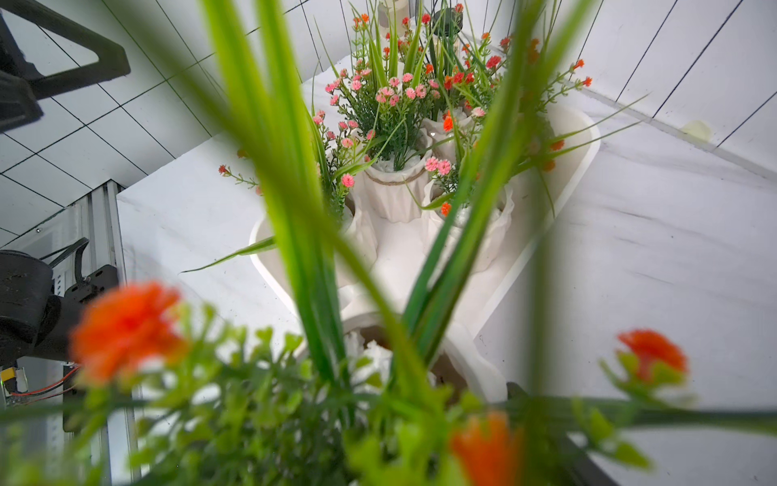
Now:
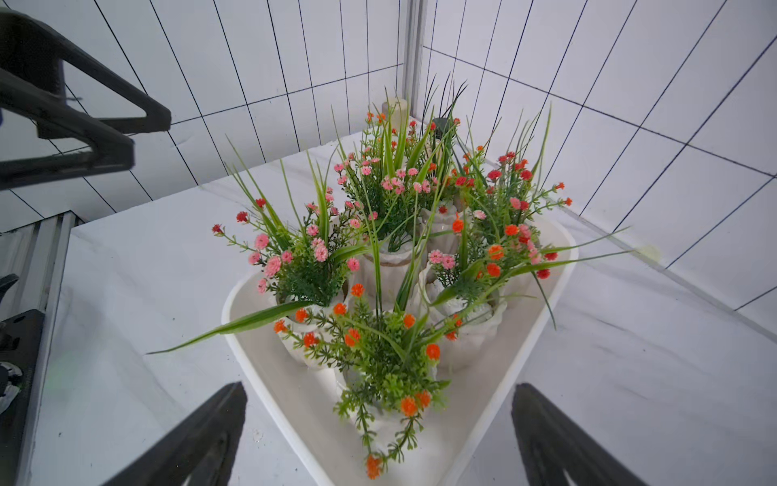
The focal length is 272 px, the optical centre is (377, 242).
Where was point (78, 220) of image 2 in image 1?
[119, 187]
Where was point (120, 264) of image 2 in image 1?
[162, 219]
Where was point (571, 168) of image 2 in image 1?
[606, 47]
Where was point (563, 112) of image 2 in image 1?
out of view
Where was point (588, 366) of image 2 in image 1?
[605, 259]
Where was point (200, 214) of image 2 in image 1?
[218, 165]
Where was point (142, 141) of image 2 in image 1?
[150, 100]
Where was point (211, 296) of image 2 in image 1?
[241, 236]
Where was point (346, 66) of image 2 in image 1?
out of view
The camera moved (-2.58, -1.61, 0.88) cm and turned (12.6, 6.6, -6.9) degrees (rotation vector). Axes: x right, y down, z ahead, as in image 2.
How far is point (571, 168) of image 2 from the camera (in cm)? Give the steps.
In image 1: (606, 47)
Lens distortion: small, but non-square pixels can throw off triangulation
Estimated depth ≈ 45.4 cm
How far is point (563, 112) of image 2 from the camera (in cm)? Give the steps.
In image 1: out of view, so can't triangulate
Estimated depth ≈ 43.2 cm
